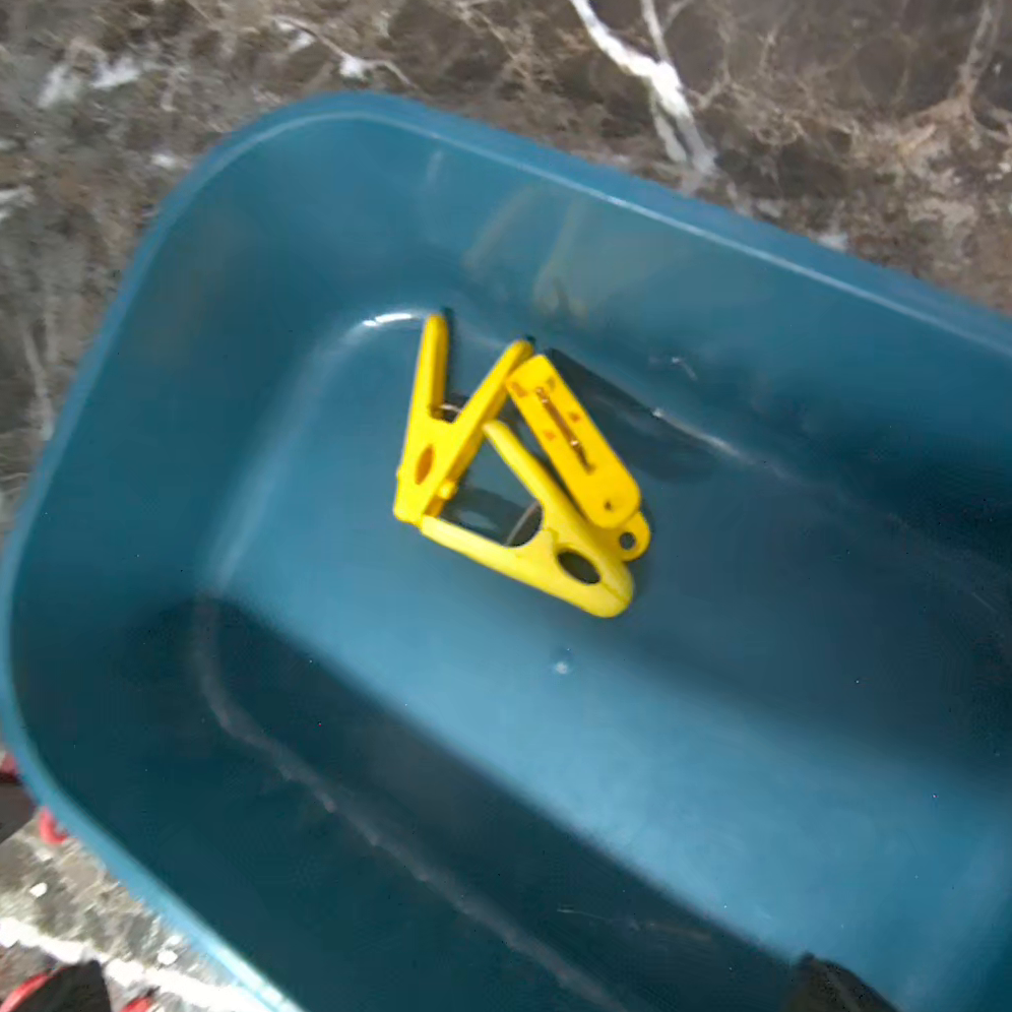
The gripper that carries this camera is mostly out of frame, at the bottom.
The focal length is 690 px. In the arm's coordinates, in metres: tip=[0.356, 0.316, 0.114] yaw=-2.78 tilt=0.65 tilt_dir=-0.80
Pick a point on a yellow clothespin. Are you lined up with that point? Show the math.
Yellow clothespin: pixel (441, 444)
Going straight down, the gripper lands at: (544, 849)
Error right in the picture ≈ -0.025 m
Error up in the picture ≈ 0.103 m
Picture right, in the arm's axes = (cos(yaw), sin(yaw)) = (cos(-2.78), sin(-2.78)) = (-0.935, -0.354)
Picture up, in the arm's axes = (-sin(yaw), cos(yaw)) = (0.354, -0.935)
Move = error right × picture right + error up × picture up = -0.025 × (-0.935, -0.354) + 0.103 × (0.354, -0.935) = (0.060, -0.087) m
Target = tip + move = (0.356, 0.316) + (0.060, -0.087) = (0.416, 0.229) m
Distance to move = √(0.060² + (-0.087)²) = 0.106 m
Lined up (within 0.02 m)? 0.106 ≥ 0.02, so no
